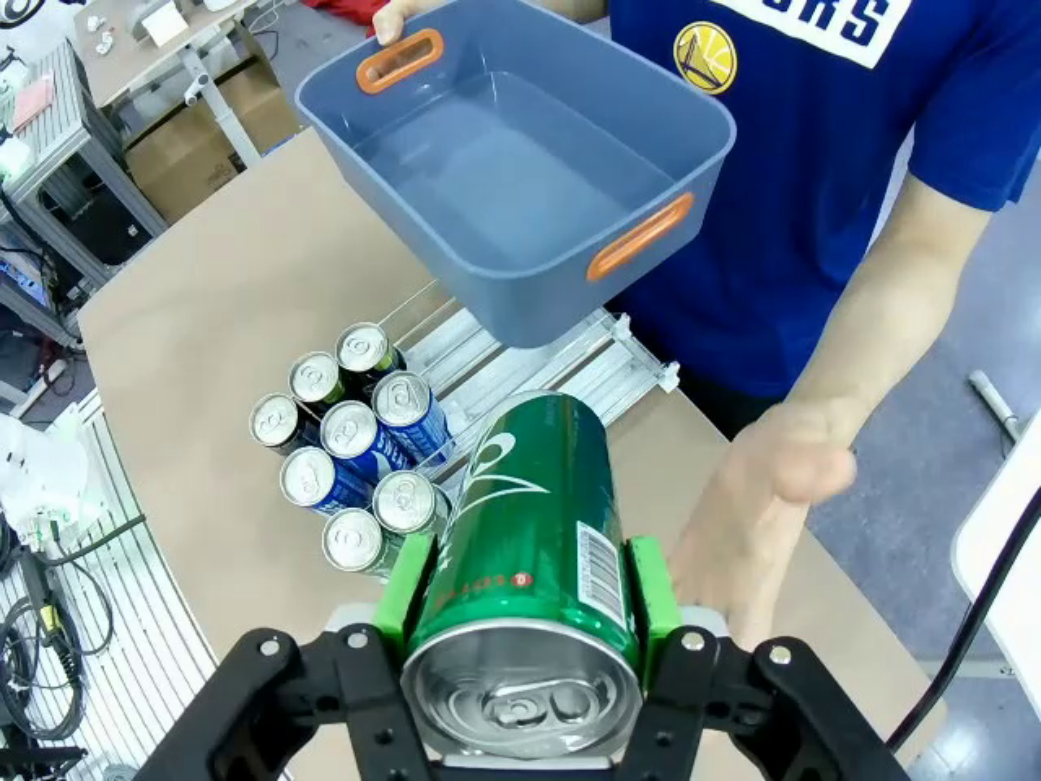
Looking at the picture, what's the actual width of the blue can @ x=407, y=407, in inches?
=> roughly 1.9 in
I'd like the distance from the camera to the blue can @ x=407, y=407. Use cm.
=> roughly 49.5 cm
